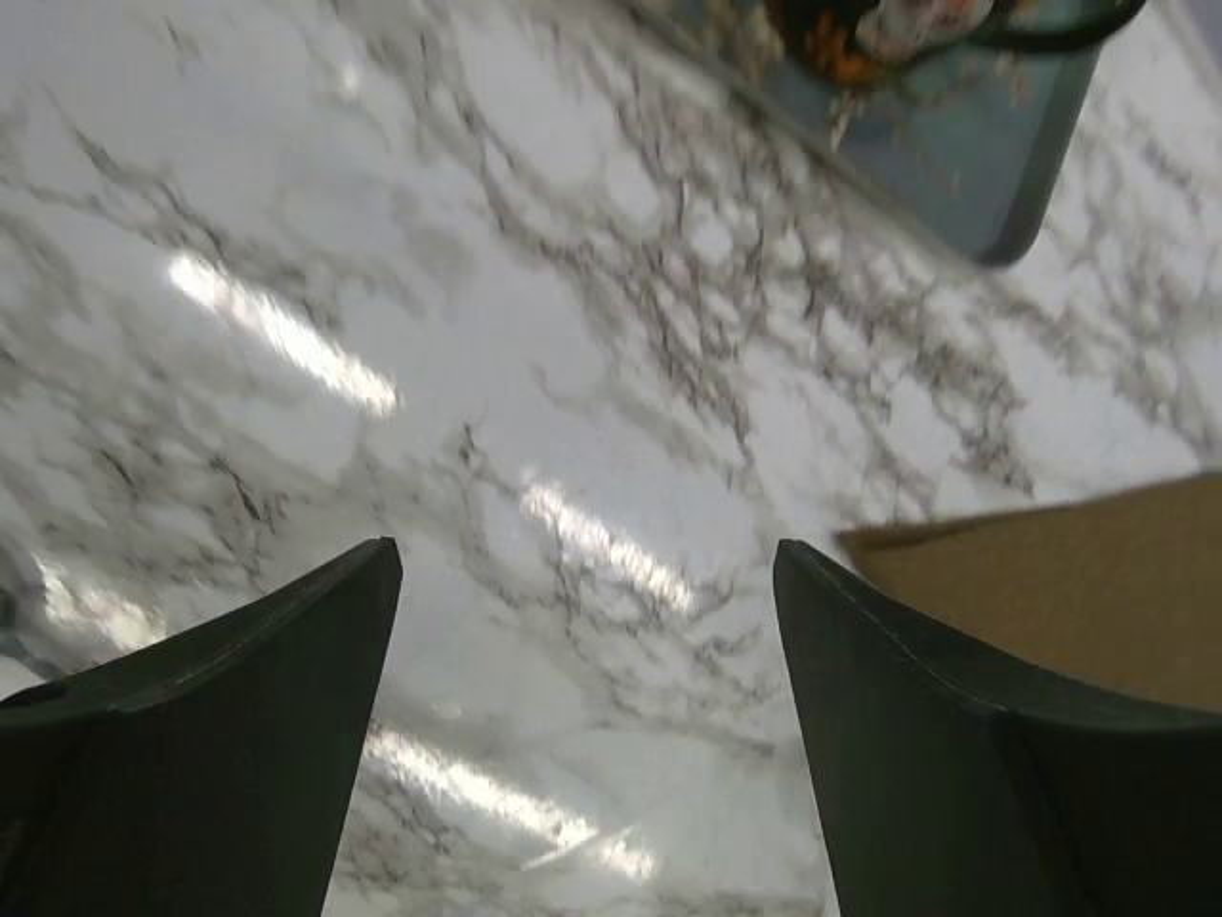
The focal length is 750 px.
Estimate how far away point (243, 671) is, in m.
0.090
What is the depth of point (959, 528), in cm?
41.6
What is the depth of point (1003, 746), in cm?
6.4
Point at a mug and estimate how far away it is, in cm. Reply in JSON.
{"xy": [854, 42], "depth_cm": 33.3}
